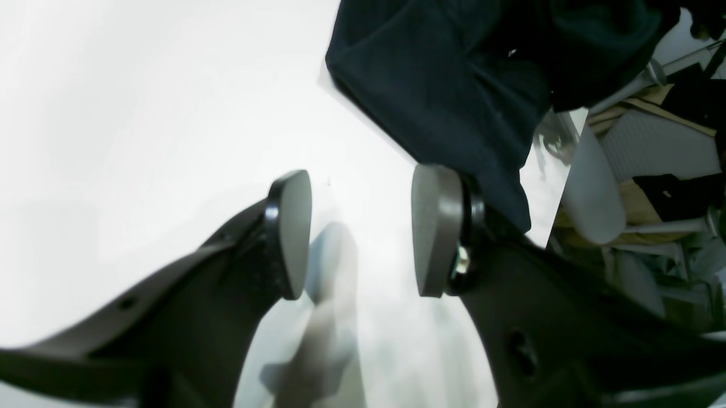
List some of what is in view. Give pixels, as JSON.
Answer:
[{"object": "shirt", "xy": [454, 85]}]

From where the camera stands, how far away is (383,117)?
8.53 inches

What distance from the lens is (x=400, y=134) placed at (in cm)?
22.4
